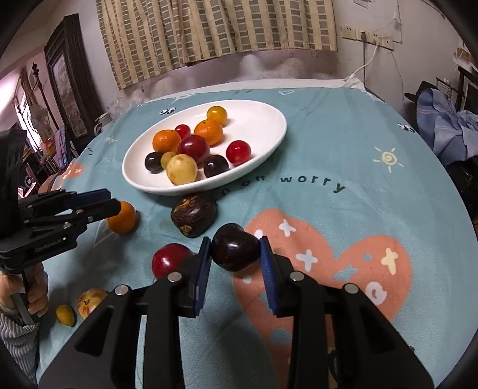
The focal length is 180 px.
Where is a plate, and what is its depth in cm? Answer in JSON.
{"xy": [257, 123], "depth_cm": 28.4}
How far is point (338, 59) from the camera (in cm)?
68.4
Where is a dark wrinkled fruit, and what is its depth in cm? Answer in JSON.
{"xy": [193, 215], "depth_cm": 16.3}
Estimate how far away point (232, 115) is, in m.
0.325
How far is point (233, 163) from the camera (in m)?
0.213
